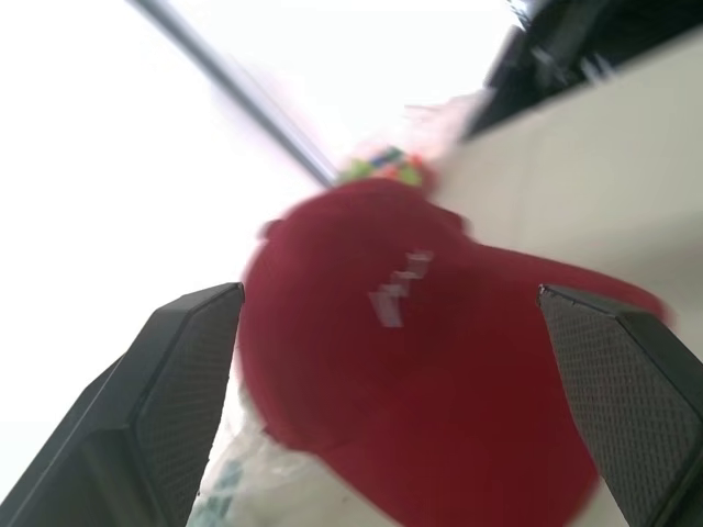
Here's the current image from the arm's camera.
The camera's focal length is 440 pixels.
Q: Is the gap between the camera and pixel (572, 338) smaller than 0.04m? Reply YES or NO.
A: NO
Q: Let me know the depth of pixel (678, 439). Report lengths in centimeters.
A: 6.2
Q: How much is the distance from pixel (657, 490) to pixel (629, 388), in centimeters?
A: 1.5
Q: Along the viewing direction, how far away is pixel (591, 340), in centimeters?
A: 8.2
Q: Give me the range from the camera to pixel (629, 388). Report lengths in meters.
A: 0.070
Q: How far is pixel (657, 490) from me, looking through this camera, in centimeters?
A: 6.4
